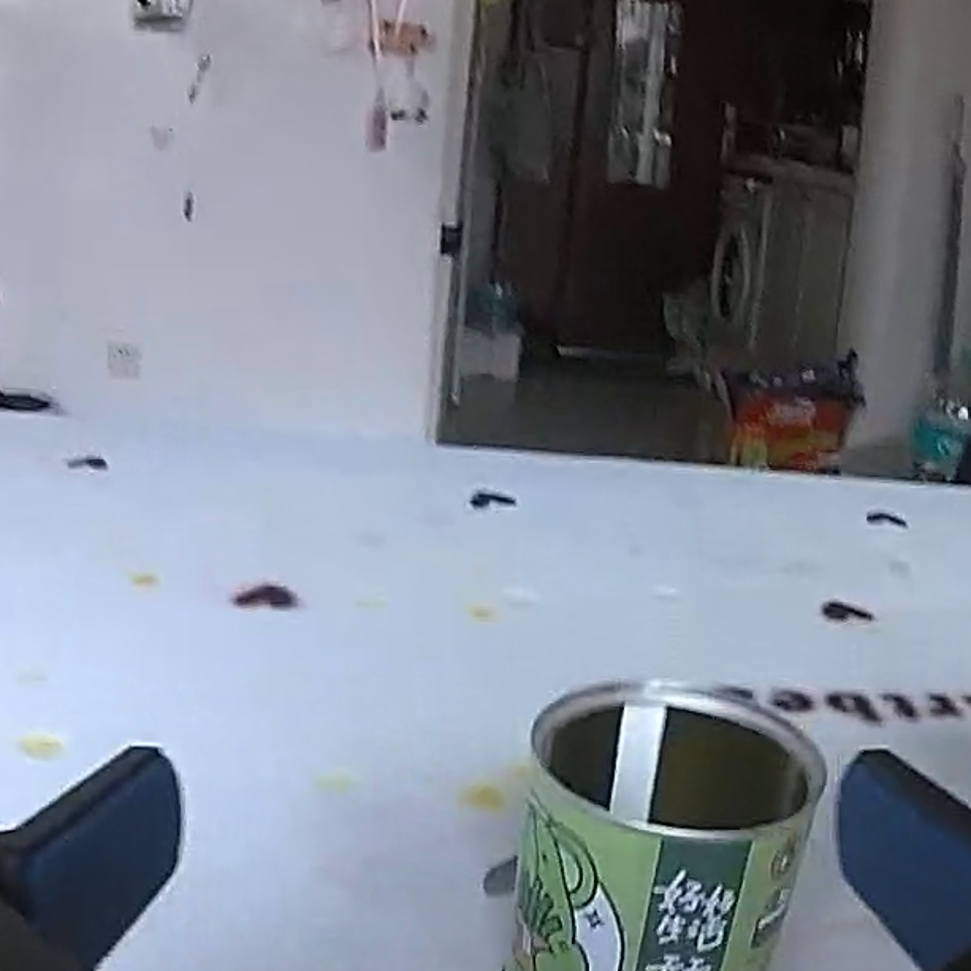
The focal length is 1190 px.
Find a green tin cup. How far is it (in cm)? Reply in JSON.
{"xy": [656, 925], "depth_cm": 25.5}
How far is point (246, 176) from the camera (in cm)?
254.1
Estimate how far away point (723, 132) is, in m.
4.50
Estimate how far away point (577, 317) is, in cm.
467.3
